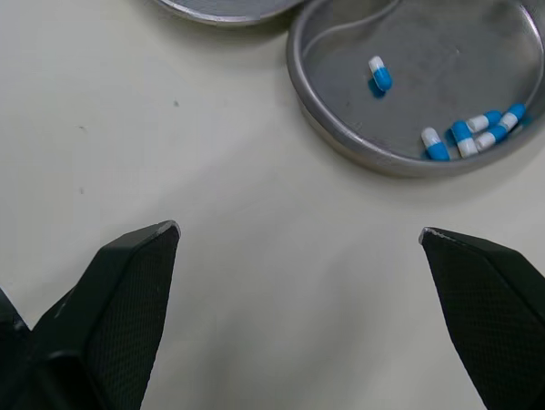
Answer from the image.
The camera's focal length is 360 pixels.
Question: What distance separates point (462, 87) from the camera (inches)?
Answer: 7.7

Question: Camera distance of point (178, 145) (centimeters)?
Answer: 16.5

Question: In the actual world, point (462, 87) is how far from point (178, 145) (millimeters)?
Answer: 156

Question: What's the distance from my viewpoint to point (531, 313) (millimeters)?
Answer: 60

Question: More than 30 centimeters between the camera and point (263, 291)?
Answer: no

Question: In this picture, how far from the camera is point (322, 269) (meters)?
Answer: 0.154

